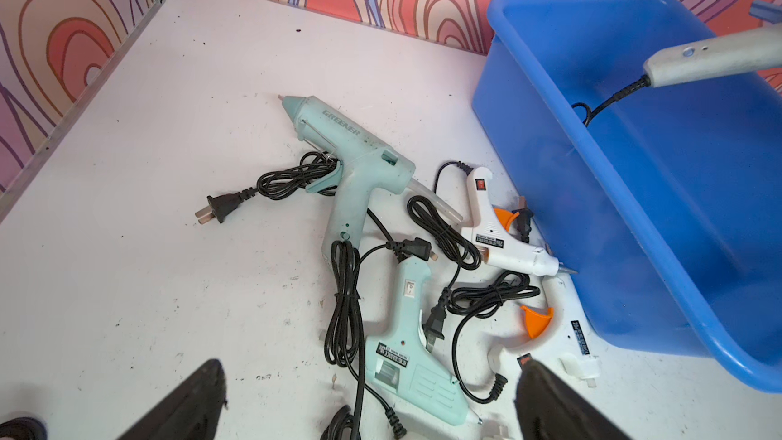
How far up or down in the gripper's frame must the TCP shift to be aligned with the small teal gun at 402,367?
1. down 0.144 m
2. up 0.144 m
1.
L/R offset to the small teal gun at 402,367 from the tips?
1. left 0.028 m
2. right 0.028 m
2.
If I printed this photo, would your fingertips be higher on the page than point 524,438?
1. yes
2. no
1.
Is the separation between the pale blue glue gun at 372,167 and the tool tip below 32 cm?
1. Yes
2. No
1.
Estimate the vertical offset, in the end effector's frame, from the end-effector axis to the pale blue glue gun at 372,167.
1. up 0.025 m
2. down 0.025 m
2.
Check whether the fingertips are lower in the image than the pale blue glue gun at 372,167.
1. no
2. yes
2.
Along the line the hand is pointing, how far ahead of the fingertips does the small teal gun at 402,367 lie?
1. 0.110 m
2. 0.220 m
1.
